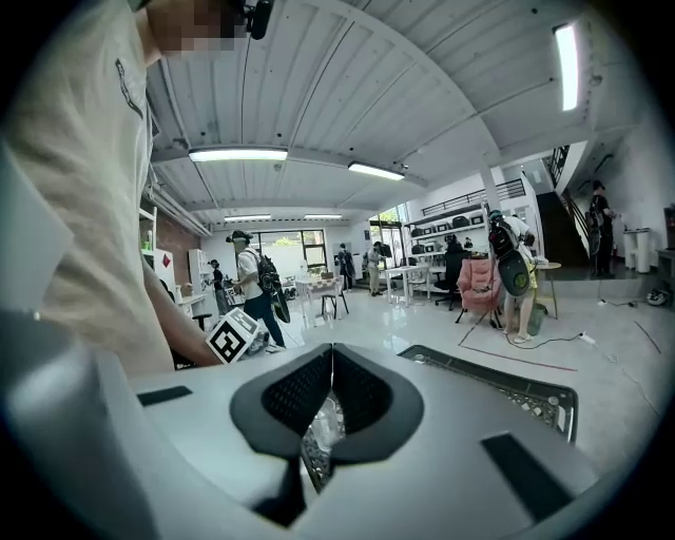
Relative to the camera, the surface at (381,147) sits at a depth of 2237mm.
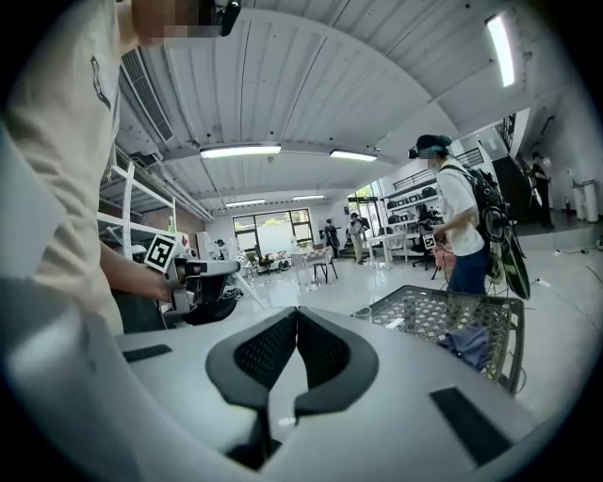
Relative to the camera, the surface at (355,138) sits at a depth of 2469mm.
